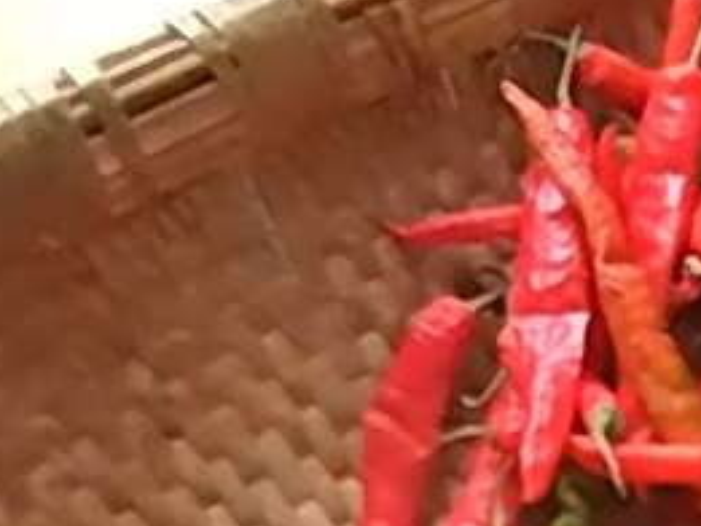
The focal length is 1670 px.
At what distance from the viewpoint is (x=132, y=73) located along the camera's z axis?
0.434 m

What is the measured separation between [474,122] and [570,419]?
10.6 centimetres

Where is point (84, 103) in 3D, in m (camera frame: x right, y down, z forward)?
(-0.065, -0.040, 0.430)

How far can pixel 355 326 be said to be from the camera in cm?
47.2

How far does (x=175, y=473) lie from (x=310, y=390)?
0.143 ft

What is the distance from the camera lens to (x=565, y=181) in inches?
17.12

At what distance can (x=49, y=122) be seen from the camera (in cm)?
42.7

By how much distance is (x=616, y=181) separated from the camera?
44.4cm

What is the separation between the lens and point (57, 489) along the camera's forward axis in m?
0.447

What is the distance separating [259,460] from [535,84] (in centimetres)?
13.1

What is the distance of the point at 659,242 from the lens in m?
0.429

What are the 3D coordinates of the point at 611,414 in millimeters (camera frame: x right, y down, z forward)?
(64, 37, 404)

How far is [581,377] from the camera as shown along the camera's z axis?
41.7cm

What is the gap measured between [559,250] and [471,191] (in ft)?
0.171

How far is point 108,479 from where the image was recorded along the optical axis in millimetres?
451

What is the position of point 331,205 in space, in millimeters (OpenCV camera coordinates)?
(-5, -16, 463)

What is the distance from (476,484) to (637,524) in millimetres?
45

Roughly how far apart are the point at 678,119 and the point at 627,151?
0.017 m
